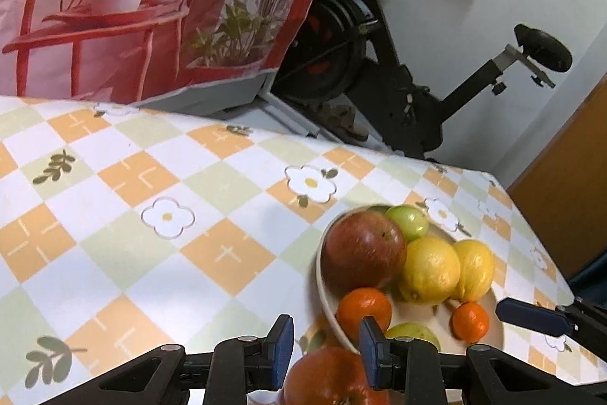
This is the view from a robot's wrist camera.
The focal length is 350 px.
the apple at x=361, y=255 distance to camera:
9.6 in
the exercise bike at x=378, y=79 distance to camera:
45.0 in
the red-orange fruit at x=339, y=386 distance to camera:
6.7 in
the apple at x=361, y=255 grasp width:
2.6 in
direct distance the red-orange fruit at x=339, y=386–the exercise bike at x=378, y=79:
46.8 in
